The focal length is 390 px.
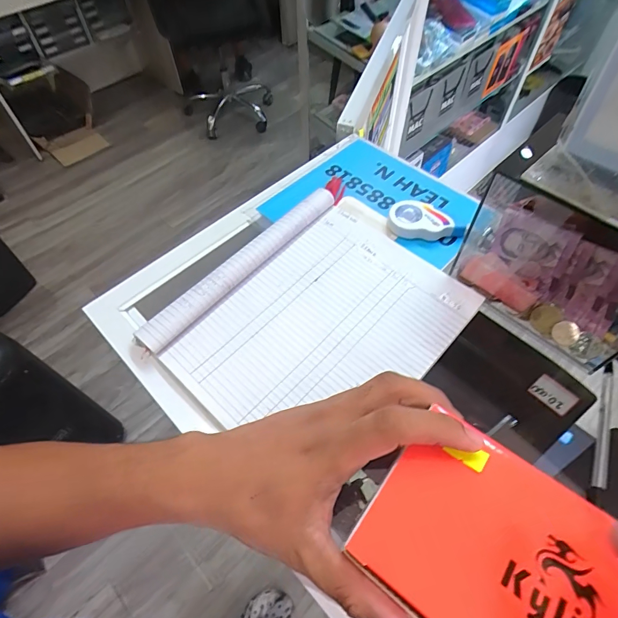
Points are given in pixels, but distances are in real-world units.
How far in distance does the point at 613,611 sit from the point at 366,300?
0.259 meters

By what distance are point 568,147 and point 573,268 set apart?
10.5cm

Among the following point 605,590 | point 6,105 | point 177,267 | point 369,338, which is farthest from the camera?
point 6,105

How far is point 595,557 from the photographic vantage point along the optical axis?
0.616 feet

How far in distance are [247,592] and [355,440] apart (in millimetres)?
1181

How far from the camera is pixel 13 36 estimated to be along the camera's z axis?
1.431 m

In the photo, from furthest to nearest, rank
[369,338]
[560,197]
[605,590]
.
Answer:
1. [369,338]
2. [560,197]
3. [605,590]

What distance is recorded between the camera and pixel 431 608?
181 mm

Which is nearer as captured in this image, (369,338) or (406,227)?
(369,338)

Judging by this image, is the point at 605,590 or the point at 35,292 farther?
the point at 35,292

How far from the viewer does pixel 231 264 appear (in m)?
0.385

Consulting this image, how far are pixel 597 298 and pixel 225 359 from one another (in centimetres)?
32.5

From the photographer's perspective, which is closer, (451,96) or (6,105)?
(451,96)

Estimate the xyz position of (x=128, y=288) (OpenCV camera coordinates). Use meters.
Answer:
(-0.185, -0.021, 0.399)

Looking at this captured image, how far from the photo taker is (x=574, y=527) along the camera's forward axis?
0.641ft

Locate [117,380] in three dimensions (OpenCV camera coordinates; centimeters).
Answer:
(-71.2, 26.7, 145.1)

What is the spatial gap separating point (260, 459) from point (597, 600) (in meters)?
0.174

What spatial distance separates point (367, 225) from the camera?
43.5 cm

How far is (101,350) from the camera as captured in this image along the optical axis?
4.914ft

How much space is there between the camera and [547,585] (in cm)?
18.2

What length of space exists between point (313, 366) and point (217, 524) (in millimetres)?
146

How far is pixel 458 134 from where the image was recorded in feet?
5.772

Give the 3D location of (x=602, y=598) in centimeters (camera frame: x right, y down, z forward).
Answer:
(13.4, 13.3, 17.8)
